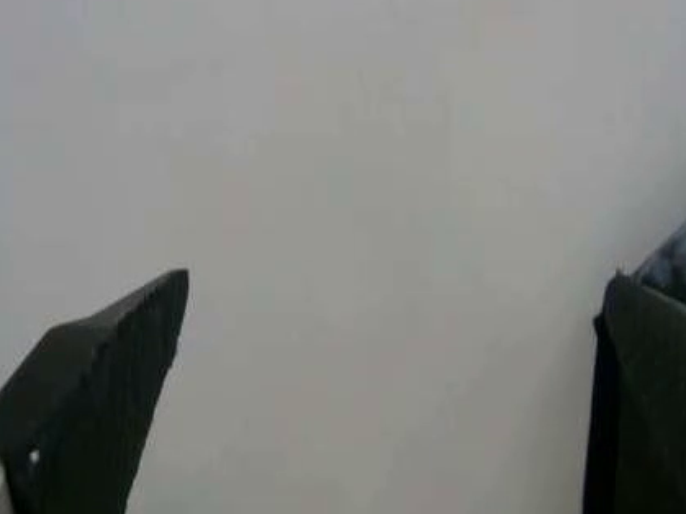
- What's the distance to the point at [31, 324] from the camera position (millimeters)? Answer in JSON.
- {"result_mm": 525}
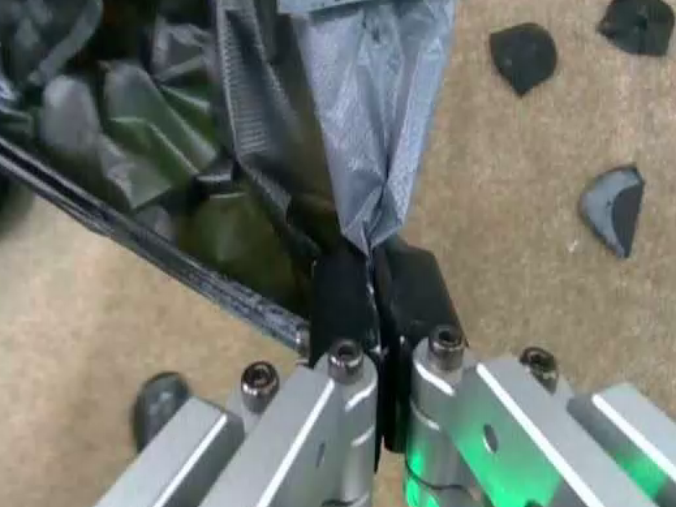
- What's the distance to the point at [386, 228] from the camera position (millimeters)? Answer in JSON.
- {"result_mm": 120}
